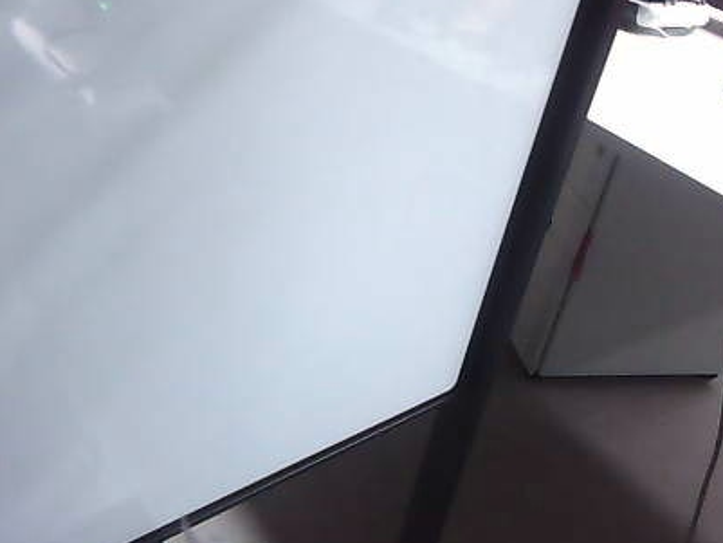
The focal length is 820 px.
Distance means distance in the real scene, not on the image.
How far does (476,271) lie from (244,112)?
0.307 m

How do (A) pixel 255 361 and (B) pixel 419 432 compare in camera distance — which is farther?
(B) pixel 419 432

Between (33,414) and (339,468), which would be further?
(339,468)

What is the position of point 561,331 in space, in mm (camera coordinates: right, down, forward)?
(441, 131, 1827)

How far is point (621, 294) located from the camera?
1.780 m

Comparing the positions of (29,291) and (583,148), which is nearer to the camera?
(29,291)

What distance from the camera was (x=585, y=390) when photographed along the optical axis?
6.301 ft

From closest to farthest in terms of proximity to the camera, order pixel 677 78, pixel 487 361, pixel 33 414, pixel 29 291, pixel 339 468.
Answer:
pixel 29 291, pixel 33 414, pixel 487 361, pixel 677 78, pixel 339 468

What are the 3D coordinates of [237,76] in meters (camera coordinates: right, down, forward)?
(-0.066, -0.103, 0.429)

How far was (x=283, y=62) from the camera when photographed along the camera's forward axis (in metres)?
0.443

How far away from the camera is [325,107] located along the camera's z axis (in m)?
0.479

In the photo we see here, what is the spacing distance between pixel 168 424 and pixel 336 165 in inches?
8.15

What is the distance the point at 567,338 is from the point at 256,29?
1.535 metres

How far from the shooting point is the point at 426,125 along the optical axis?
21.48 inches

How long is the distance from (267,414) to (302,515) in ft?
3.172

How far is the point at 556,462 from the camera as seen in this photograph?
67.63 inches

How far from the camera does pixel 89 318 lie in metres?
0.454

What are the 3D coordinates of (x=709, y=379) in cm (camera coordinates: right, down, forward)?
(83.6, 26.1, 201.5)

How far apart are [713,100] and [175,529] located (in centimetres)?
114.8

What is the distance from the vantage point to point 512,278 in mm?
709

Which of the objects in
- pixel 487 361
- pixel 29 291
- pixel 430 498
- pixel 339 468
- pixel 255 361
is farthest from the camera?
pixel 339 468

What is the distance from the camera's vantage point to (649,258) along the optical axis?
5.656 feet

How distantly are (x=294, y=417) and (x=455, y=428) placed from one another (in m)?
0.241
